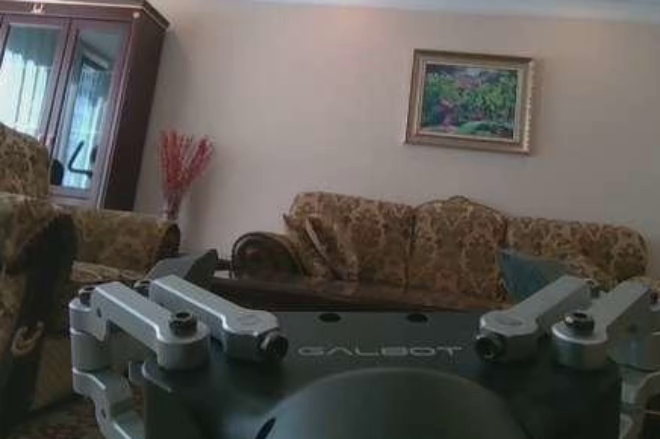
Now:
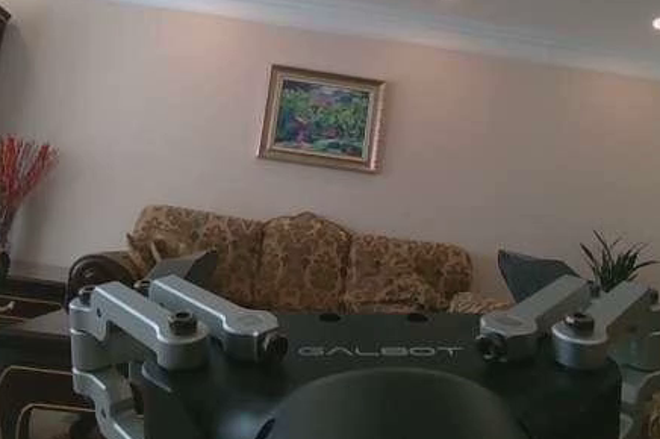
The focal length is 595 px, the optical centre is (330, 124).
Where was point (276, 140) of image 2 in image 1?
[422, 124]
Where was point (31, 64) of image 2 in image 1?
[188, 66]
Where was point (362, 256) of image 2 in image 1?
[521, 238]
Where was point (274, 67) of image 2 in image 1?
[417, 52]
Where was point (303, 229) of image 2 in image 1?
[456, 212]
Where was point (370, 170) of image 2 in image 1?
[522, 151]
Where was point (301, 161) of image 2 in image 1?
[450, 144]
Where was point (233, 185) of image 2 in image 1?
[382, 171]
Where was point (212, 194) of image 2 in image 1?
[361, 181]
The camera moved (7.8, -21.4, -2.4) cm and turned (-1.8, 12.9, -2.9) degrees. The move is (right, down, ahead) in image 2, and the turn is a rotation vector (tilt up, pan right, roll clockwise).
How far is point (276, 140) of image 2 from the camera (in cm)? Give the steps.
Same point in image 1: (422, 124)
Lens distortion: small
Without the rotation = (422, 124) rotated by (1.8, -12.9, 2.9) degrees = (288, 107)
Shift in y = 107 - 140 = -33 px
Pixels from centre = 107 - 124 = -17 px
Depth = (focal length * move down - pixels from centre * move ahead) / shift = (595 * (-21.4) - (-17) * (-2.4)) / (-33) = (-12733 - 40.8) / (-33) = -12773.8 / (-33) = 387.1 cm
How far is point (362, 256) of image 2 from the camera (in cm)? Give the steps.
Same point in image 1: (521, 238)
Lens distortion: small
Without the rotation = (521, 238) rotated by (1.8, -12.9, 2.9) degrees = (375, 220)
Shift in y = 220 - 256 = -36 px
Pixels from centre = 220 - 124 = 96 px
Depth = (focal length * move down - pixels from centre * move ahead) / shift = (595 * (-21.4) - 96 * (-2.4)) / (-36) = (-12733 - (-230.4)) / (-36) = -12502.6 / (-36) = 347.3 cm
